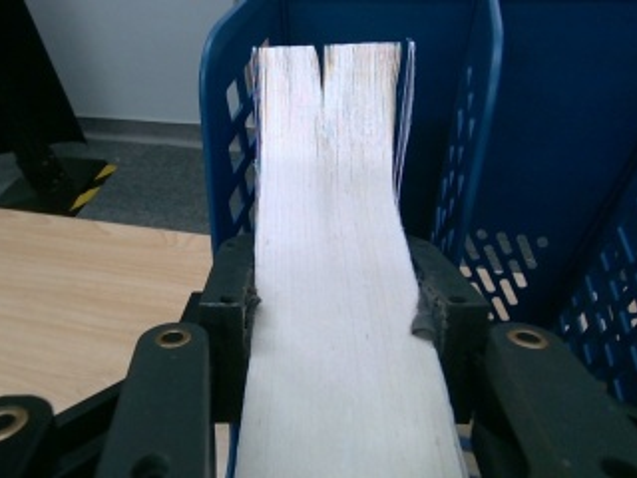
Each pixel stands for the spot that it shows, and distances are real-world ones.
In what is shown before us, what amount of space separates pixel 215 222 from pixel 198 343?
0.309 feet

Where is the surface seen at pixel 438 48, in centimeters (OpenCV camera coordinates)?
(5.2, -8.3, 19.1)

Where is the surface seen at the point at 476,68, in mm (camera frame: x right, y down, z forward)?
(53, -57, 149)

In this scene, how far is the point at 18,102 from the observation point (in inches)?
49.36

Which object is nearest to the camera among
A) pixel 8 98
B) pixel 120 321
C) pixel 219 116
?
pixel 219 116

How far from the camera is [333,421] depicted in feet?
0.226

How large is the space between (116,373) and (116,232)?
6.97 inches

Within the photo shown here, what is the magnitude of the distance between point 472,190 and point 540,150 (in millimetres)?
110

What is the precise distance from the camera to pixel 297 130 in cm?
13.0

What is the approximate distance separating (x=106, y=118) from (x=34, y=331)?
1.472 metres

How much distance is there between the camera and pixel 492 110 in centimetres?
11.9

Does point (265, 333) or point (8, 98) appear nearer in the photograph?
point (265, 333)

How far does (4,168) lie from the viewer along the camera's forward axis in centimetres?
151.8

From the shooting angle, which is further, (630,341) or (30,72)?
(30,72)

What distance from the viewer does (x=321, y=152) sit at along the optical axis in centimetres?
12.7

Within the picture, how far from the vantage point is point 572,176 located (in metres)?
0.222

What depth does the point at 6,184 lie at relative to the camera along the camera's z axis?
4.769 ft

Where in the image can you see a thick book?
(333, 247)
